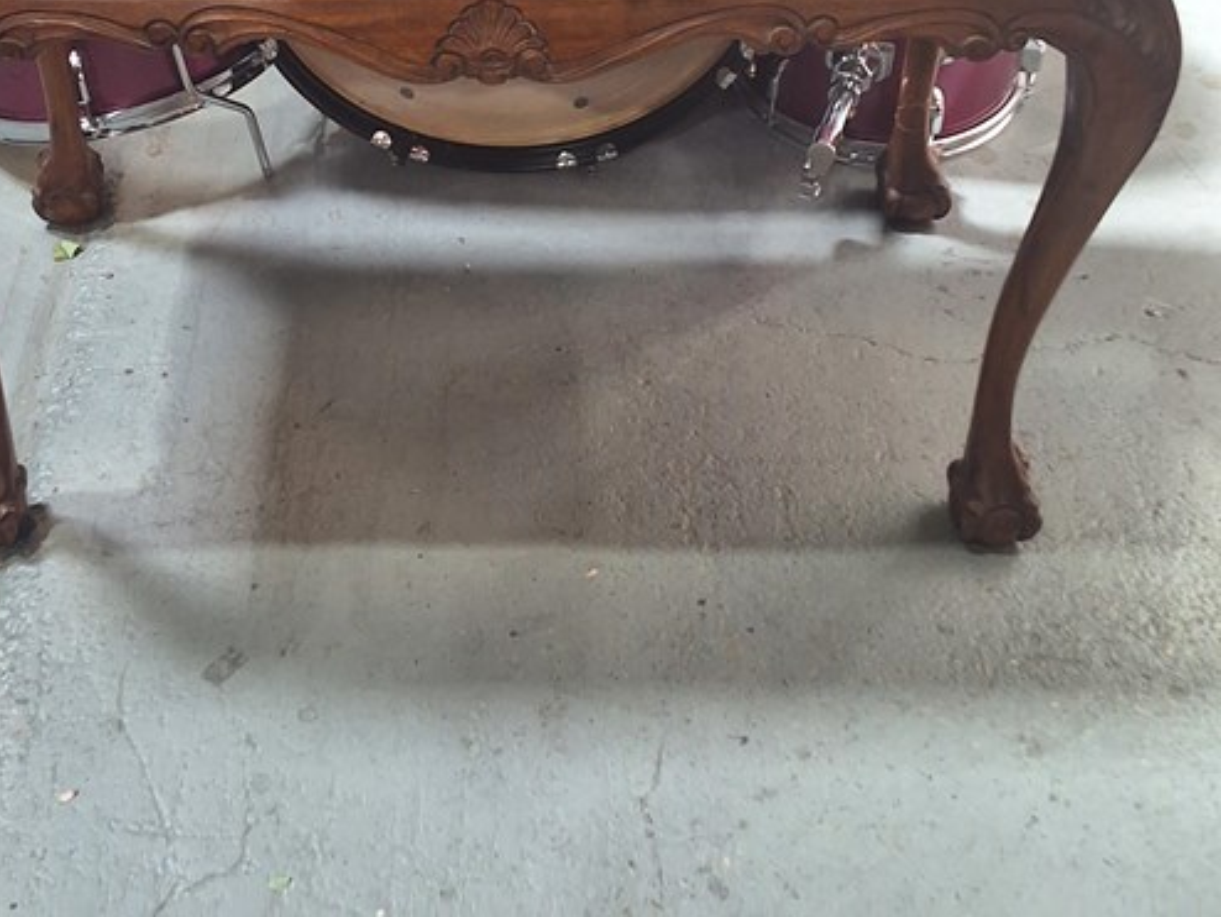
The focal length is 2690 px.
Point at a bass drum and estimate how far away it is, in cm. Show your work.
Pixel: (507, 109)
Endpoints: (320, 109), (720, 85)
Span in pixels = sqrt((720 - 320)^2 + (109 - 85)^2) = 401 px
Real span ≈ 37.9 cm
Depth = focal length * real span / span in pixels = 2690 * 37.9 / 401 = 254.2 cm
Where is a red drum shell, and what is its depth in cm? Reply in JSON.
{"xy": [102, 80], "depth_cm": 252.5}
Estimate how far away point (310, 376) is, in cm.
246.7
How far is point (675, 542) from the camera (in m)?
2.330
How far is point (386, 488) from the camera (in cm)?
237.6
